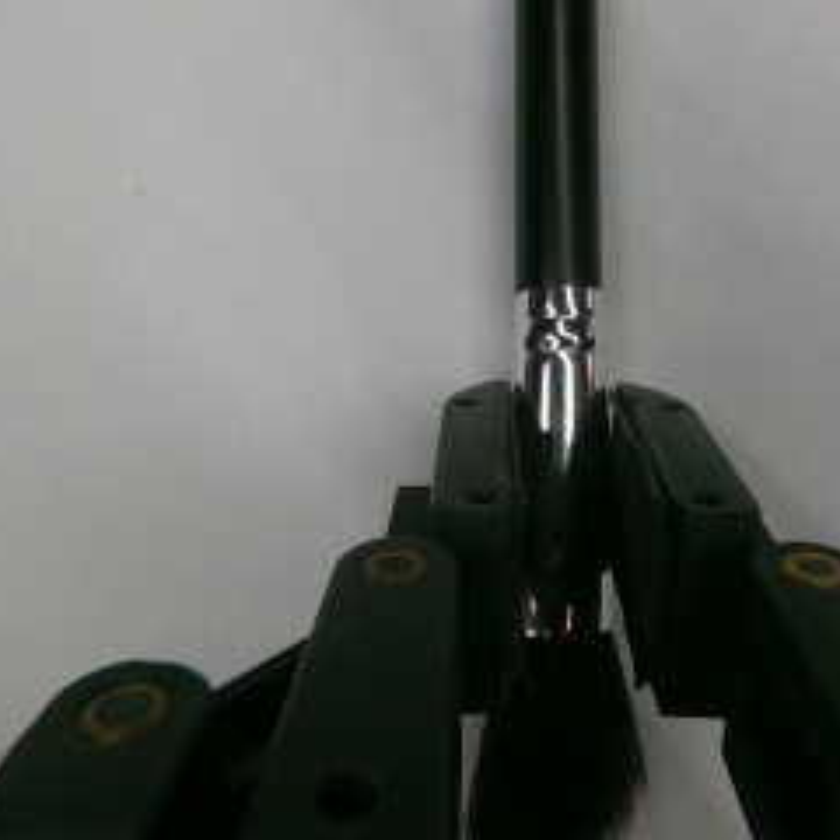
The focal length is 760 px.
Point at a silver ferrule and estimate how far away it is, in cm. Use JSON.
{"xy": [561, 400], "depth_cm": 8.7}
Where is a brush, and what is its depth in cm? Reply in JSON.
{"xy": [561, 768], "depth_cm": 8.1}
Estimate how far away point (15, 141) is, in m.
0.11
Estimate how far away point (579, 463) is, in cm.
8.6
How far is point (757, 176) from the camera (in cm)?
11.2
